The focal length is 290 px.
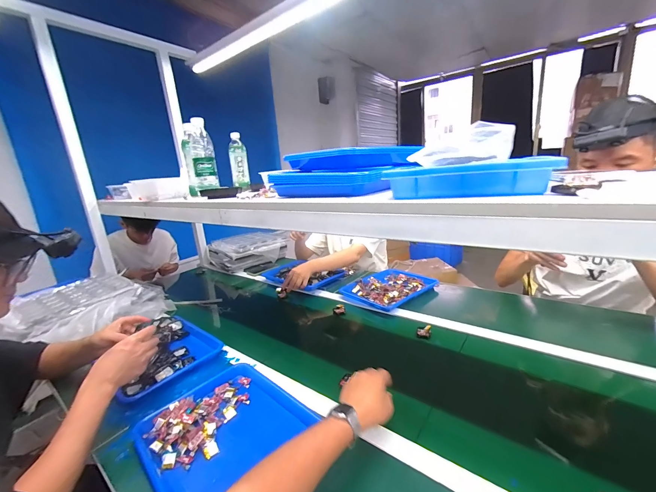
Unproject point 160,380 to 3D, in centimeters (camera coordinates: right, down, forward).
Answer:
(-38.4, 30.9, 65.8)

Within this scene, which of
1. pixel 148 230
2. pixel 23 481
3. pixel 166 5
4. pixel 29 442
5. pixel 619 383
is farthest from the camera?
pixel 148 230

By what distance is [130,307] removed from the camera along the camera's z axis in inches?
36.03

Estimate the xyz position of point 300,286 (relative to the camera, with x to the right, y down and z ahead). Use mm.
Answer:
(-102, 149, 1047)

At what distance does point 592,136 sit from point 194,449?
1.096m

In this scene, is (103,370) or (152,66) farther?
(152,66)

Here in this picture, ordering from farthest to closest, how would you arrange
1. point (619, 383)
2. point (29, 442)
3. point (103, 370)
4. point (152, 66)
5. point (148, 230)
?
point (148, 230), point (152, 66), point (619, 383), point (29, 442), point (103, 370)

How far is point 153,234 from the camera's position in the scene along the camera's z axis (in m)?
1.652

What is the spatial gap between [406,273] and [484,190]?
0.792 metres

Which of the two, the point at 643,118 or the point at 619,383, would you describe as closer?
the point at 643,118

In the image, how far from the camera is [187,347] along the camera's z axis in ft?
2.622

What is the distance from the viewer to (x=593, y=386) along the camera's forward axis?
0.815 meters

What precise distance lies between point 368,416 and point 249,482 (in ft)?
0.651

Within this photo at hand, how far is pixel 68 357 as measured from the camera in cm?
69.5

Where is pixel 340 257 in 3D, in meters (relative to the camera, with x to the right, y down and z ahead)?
(0.049, 0.048, 1.161)

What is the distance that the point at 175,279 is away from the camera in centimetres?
172.2

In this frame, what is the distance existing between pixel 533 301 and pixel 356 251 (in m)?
0.666

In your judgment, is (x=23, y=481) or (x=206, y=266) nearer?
(x=23, y=481)

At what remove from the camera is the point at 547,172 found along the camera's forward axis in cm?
34.8

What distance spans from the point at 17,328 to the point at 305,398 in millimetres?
806

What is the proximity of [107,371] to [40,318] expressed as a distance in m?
0.478

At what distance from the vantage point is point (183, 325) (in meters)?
0.883

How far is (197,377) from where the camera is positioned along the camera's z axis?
686mm
